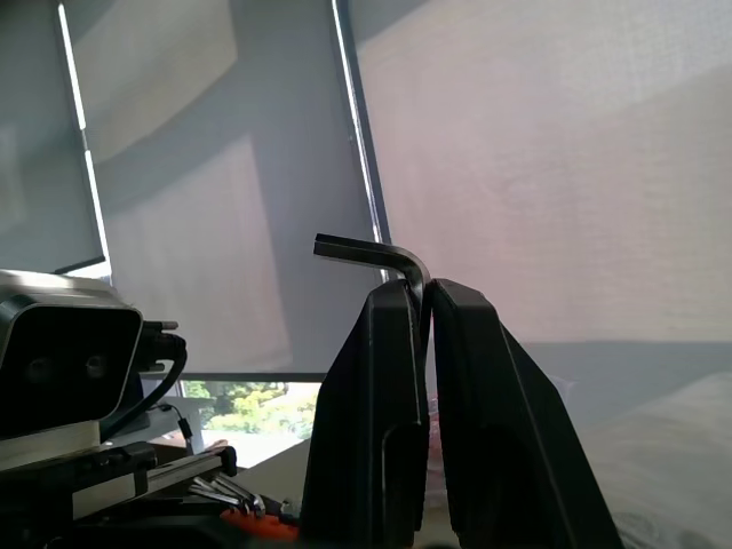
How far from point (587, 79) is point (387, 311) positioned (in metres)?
0.659

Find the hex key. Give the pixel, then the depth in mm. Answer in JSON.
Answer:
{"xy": [373, 251], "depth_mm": 105}

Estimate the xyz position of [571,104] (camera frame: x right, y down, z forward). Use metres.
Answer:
(0.290, -0.234, 0.618)

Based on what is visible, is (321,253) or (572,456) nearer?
(572,456)

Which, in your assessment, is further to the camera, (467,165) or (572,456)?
(467,165)

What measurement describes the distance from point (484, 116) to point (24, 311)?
69.5 cm

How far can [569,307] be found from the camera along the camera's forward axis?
65.7 centimetres

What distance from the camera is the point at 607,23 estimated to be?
0.573 metres

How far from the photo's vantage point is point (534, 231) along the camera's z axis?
680 mm

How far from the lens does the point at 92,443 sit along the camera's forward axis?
5.51 inches

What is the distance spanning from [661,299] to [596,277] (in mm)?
82

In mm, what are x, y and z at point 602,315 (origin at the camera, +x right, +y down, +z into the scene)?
(339, 57, 632)

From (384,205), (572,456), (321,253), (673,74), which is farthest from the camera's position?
(384,205)

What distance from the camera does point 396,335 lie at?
0.072 m

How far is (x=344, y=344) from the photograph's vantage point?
0.076 m

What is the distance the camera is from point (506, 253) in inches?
28.05

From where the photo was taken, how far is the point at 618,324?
2.035ft

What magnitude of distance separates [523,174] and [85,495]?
67.5cm
